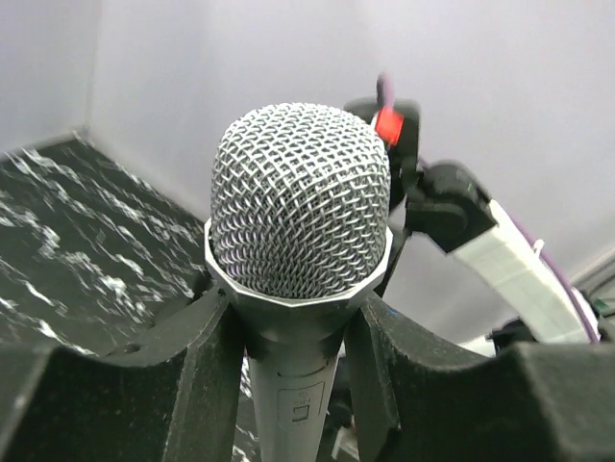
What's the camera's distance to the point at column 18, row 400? Somewhere near 31 mm.
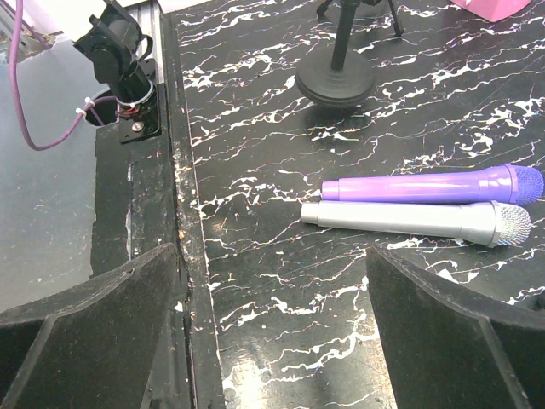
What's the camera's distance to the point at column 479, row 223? Somewhere near 339 mm.
